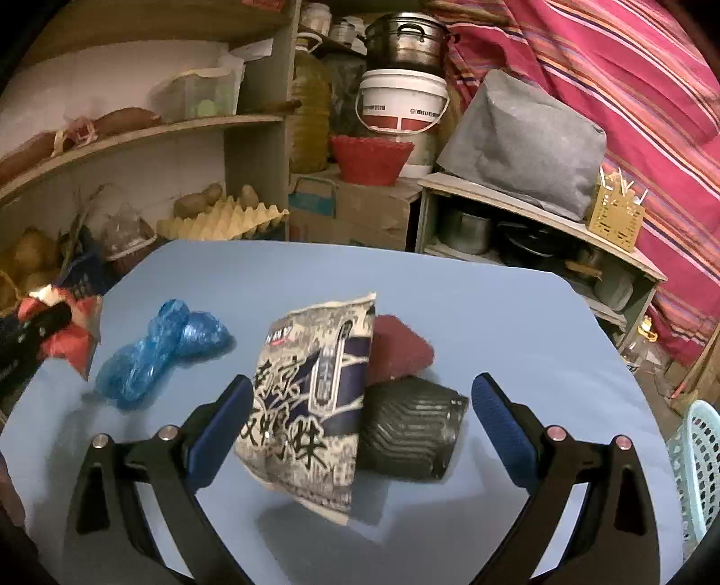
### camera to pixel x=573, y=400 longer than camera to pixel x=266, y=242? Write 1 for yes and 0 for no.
0

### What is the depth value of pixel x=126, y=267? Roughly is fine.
390 millimeters

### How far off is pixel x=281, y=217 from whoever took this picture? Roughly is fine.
696 millimeters

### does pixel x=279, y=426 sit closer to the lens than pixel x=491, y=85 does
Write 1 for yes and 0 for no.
1

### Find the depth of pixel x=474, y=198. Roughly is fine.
596 millimeters

